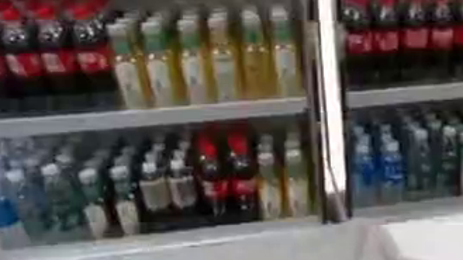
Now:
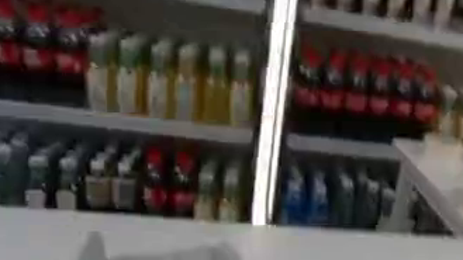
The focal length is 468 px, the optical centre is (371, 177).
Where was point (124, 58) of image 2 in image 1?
[150, 42]
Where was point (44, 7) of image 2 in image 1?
[49, 2]
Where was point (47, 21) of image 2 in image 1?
[56, 18]
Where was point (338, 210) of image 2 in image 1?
[415, 166]
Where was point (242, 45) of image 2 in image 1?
out of view
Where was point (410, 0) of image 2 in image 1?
out of view
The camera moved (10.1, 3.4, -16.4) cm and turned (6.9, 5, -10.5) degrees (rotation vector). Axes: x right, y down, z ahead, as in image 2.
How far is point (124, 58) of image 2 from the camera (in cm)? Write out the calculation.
Same point in image 1: (150, 42)
Lens distortion: small
Without the rotation = (150, 42) rotated by (-6.9, -5, 10.5) degrees = (130, 55)
Shift in x = 130 - 124 = 6 px, too small to triangulate
Depth: about 121.5 cm
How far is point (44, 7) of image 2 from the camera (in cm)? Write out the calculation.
Same point in image 1: (49, 2)
Lens distortion: too large to triangulate
Depth: about 126.8 cm
